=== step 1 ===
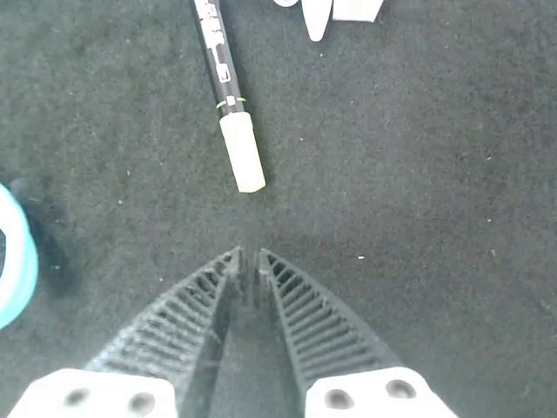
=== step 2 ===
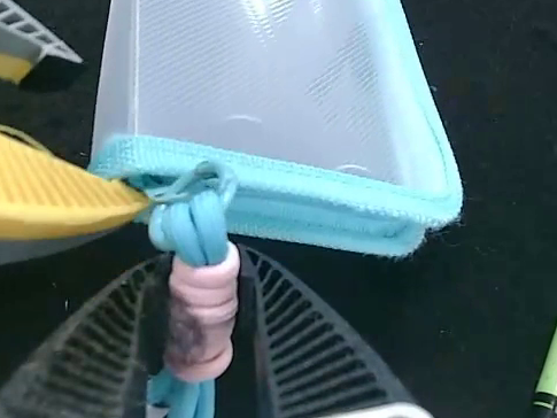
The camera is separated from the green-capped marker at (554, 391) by 22 centimetres.
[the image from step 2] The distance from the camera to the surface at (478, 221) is 24 centimetres.
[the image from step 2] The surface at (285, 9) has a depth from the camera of 24 centimetres.
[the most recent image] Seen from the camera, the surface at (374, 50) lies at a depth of 24 centimetres.
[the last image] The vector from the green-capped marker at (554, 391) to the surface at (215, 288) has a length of 17 centimetres.
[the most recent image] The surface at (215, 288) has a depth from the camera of 11 centimetres.
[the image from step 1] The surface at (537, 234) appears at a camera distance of 14 centimetres.
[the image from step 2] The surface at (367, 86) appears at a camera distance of 23 centimetres.
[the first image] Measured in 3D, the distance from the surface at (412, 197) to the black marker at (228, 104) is 7 centimetres.
